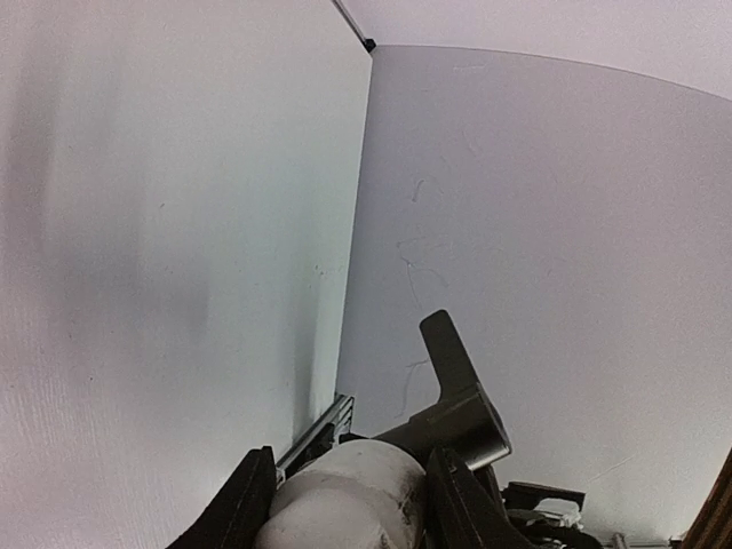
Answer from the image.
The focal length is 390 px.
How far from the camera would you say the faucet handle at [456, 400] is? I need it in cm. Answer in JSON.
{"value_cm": 12.8}

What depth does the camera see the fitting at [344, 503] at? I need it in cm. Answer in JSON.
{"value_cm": 7.5}

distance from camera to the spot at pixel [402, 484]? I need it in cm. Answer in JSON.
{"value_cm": 8.5}

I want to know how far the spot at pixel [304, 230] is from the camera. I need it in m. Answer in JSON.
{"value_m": 0.532}

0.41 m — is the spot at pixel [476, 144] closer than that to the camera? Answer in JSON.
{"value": false}

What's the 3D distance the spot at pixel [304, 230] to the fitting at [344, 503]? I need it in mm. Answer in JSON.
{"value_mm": 473}

